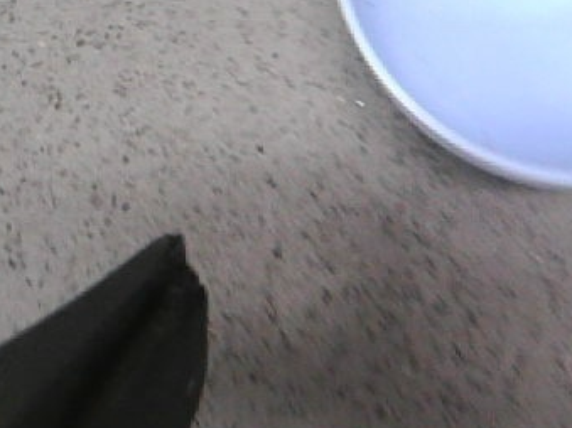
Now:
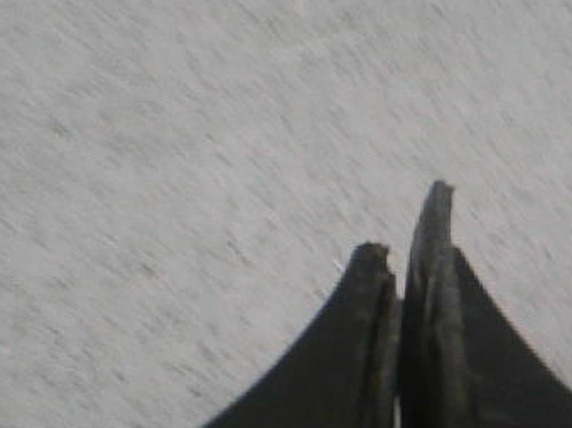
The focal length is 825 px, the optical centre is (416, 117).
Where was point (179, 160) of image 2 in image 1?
[211, 181]
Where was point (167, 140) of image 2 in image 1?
[198, 147]
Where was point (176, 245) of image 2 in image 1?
hidden
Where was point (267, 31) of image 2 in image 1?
out of view
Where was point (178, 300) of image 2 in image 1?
hidden
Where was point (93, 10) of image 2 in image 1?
out of view
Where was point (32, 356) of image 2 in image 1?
out of view
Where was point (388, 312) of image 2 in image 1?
on the gripper
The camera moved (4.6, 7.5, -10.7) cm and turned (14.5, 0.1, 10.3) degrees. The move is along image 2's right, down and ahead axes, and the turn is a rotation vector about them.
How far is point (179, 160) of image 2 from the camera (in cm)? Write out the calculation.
Same point in image 1: (211, 181)
Lens distortion: small
Corrected for the turn = (211, 181) rotated by (-14.5, -0.1, -10.3) degrees = (232, 438)
Parallax in y = 438 − 160 = 278 px
Pixels from centre = 438 − 117 = 321 px
Depth = (focal length × move down − pixels from centre × move ahead) / parallax = (825 × 7.5 − 321 × (-10.7)) / 278 = (6187.5 − (-3434.7)) / 278 = 9622.2 / 278 = 34.6 cm
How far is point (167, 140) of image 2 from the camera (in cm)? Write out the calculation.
Same point in image 1: (198, 147)
Lens distortion: small
Corrected for the turn = (198, 147) rotated by (-14.5, -0.1, -10.3) degrees = (214, 403)
Parallax in y = 403 − 140 = 263 px
Pixels from centre = 403 − 117 = 286 px
Depth = (focal length × move down − pixels from centre × move ahead) / parallax = (825 × 7.5 − 286 × (-10.7)) / 263 = (6187.5 − (-3060.2)) / 263 = 9247.7 / 263 = 35.2 cm
